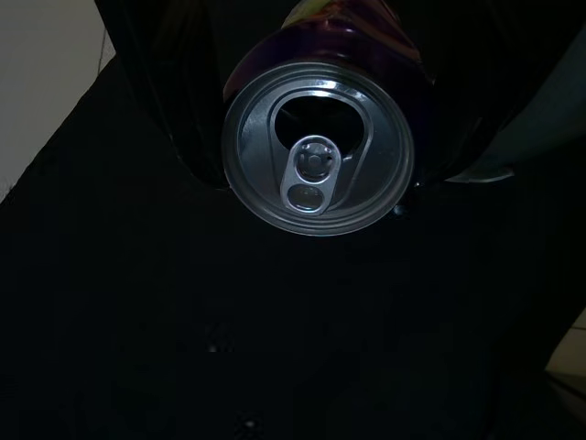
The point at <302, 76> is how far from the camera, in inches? ~3.2 inches
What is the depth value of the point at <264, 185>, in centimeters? ~9.9 centimeters
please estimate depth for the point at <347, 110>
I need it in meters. ~0.081 meters
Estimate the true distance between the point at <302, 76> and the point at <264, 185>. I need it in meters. ~0.030 meters
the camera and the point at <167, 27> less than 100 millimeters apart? Yes
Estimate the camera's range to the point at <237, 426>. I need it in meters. ~0.630 meters
